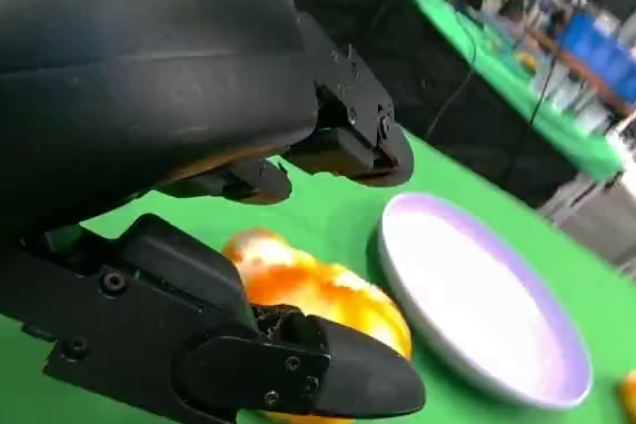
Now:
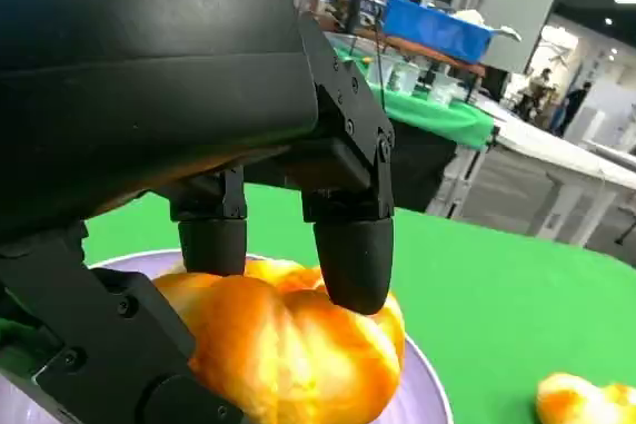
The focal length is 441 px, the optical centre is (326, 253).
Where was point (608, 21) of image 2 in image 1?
out of view
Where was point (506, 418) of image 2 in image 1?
[599, 384]
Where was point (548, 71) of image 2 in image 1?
out of view
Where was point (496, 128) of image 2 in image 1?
[620, 171]
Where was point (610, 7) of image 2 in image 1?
out of view
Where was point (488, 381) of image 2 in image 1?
[590, 359]
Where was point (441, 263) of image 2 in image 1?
[564, 271]
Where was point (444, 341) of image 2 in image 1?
hidden
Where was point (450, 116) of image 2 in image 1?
[587, 144]
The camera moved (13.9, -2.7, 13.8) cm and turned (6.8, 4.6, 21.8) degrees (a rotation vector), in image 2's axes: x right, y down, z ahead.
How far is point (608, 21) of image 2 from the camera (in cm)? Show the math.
Match in image 1: out of view, so can't triangulate
Estimated depth ≈ 502.1 cm
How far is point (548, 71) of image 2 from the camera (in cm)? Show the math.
Match in image 1: out of view, so can't triangulate
Estimated depth ≈ 477.1 cm
